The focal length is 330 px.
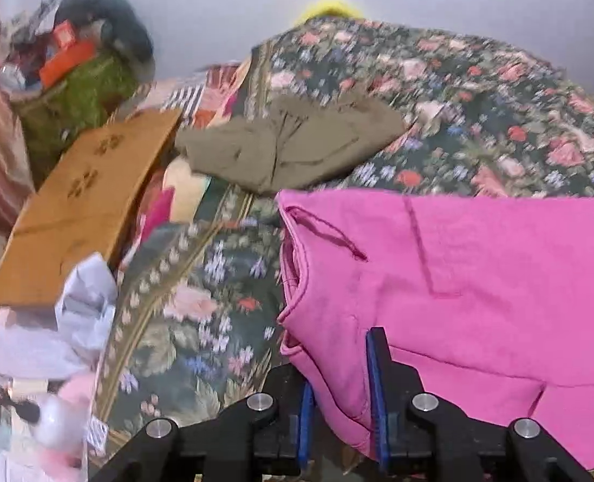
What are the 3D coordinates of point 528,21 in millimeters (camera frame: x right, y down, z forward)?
(1083, -1125, 1074)

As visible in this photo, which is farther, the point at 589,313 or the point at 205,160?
the point at 205,160

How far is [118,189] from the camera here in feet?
1.696

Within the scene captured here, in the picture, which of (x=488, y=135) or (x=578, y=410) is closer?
(x=578, y=410)

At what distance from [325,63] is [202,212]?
0.416 m

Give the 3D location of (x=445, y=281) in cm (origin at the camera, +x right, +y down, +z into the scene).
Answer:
(7.8, 2.1, 16.3)

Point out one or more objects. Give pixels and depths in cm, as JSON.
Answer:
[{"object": "floral bedspread", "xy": [503, 112], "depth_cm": 36.5}, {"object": "cardboard sheet", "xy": [86, 209], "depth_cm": 49.7}]

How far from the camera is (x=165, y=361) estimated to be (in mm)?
253

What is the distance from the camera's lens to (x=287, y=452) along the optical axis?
62 millimetres

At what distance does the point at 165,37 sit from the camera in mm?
1285

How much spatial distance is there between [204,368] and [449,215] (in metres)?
0.225

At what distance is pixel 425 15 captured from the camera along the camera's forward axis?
3.853ft

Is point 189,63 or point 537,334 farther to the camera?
point 189,63

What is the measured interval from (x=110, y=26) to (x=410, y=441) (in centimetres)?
165.9

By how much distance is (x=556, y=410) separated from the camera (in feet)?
0.342

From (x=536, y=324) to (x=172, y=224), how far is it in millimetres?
356

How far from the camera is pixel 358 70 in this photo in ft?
1.877

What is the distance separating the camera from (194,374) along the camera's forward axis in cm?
25.3
